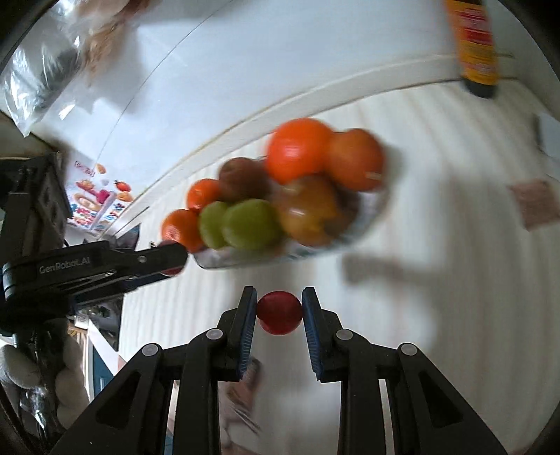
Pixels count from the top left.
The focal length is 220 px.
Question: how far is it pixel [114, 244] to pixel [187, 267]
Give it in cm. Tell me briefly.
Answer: Going straight from pixel [114, 244] to pixel [187, 267] covers 41.5cm.

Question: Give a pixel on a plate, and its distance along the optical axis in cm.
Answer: [301, 251], 20.6cm

